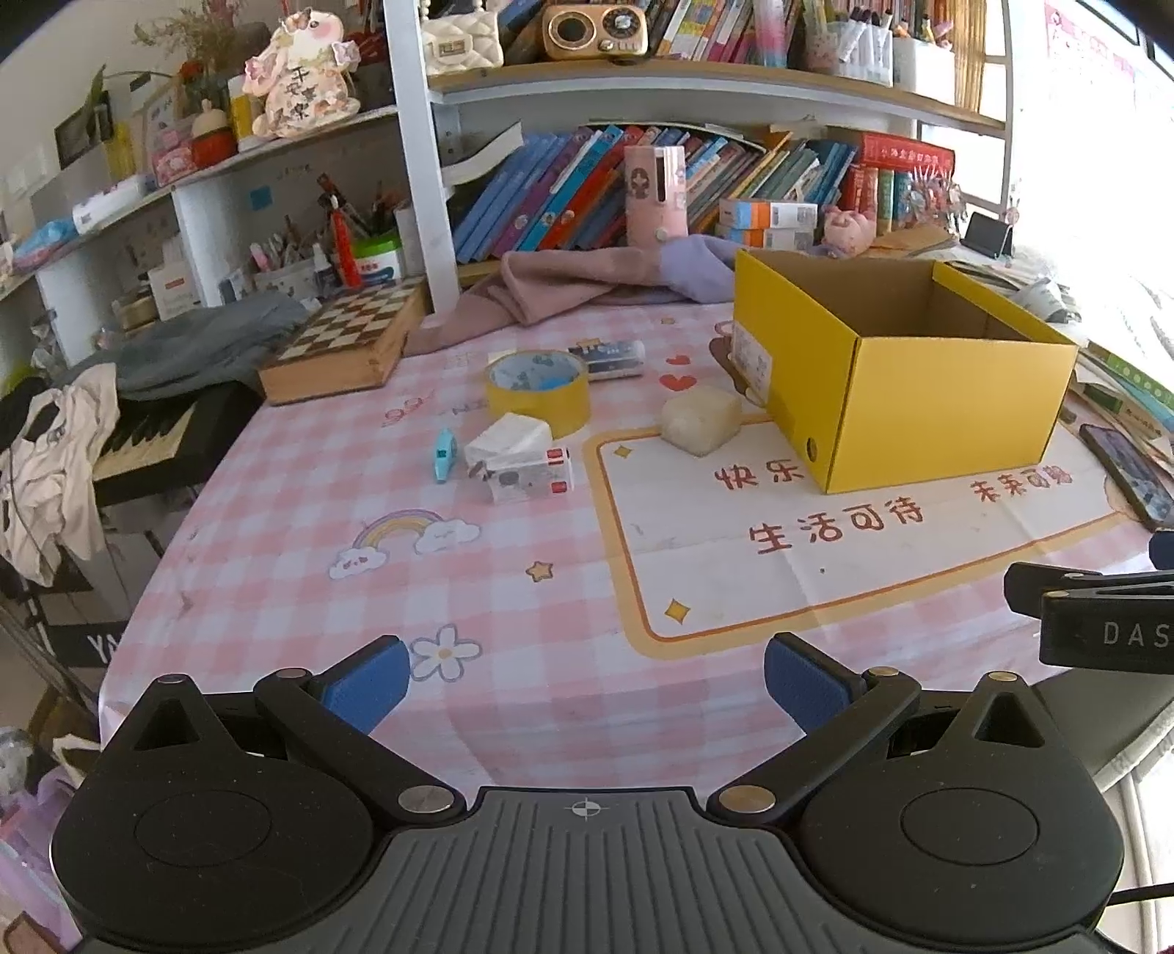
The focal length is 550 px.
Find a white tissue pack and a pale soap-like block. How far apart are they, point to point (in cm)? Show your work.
White tissue pack: at (508, 441), depth ~ 39.2 cm
Pale soap-like block: at (701, 419), depth ~ 40.1 cm
Offset in the image plane ~ 14.3 cm
Depth offset = 40.1 - 39.2 = 0.9 cm
Total distance = sqrt(offset in the image plane**2 + depth offset**2) = sqrt(14.3**2 + 0.9**2) = 14.3 cm
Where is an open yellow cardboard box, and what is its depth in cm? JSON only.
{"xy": [918, 395], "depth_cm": 31.2}
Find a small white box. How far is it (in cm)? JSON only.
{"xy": [530, 476], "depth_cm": 36.7}
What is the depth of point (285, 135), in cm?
50.4
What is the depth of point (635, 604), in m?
0.303
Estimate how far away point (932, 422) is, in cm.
32.7
